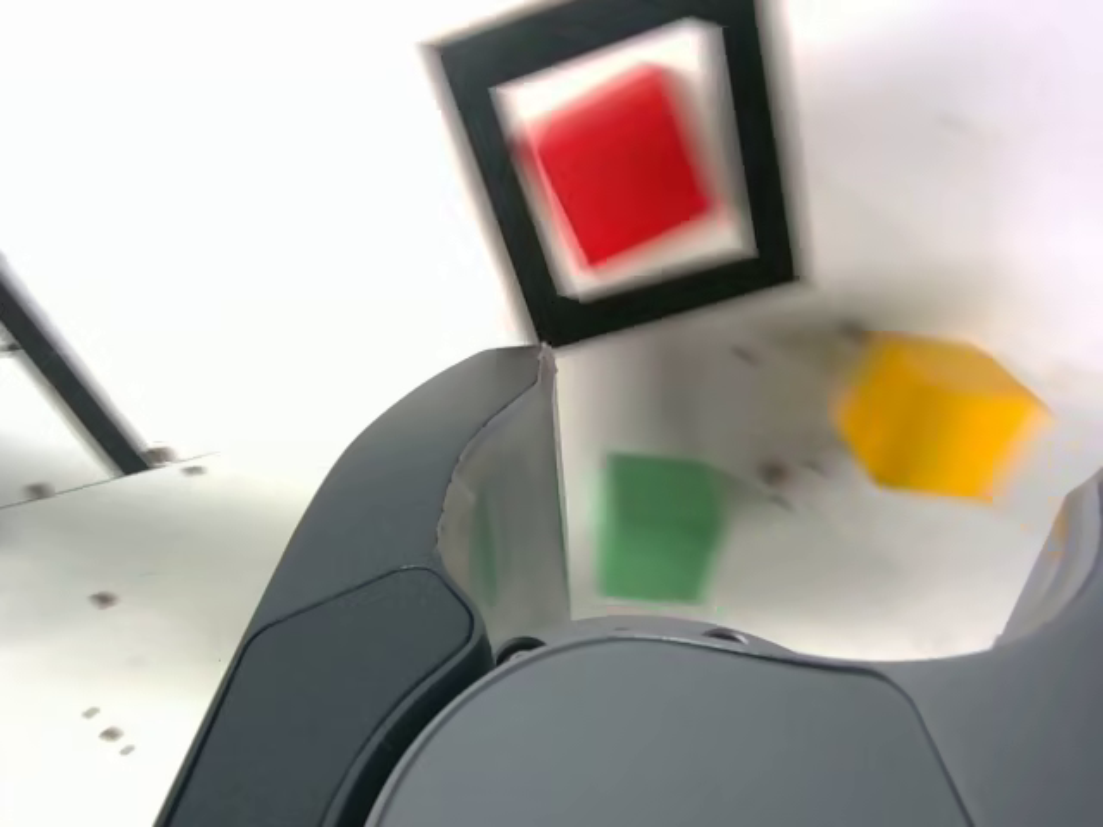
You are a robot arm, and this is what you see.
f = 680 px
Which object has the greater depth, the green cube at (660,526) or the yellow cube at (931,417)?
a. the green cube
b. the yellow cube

a.

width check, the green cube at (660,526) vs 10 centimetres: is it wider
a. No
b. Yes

a.

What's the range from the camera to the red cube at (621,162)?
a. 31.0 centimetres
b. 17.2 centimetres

b.

